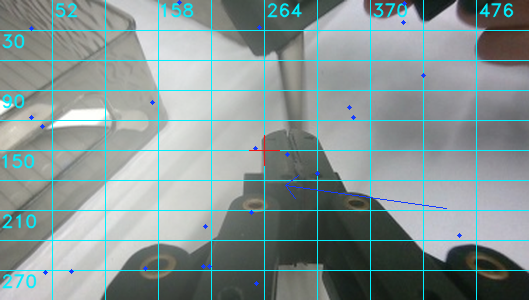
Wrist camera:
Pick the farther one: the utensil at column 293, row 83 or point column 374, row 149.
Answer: Point column 374, row 149.
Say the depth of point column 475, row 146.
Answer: Approximately 20.2cm.
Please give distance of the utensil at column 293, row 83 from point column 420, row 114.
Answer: Approximately 14.4cm.
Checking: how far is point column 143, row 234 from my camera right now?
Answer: Approximately 16.8cm.
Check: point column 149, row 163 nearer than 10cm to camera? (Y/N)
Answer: N.
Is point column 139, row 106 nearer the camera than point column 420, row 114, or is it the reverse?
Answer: Point column 139, row 106.
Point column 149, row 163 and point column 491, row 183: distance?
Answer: Approximately 21.3cm.
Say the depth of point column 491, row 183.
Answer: Approximately 18.8cm.
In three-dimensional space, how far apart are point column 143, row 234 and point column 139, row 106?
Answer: Approximately 7.2cm.
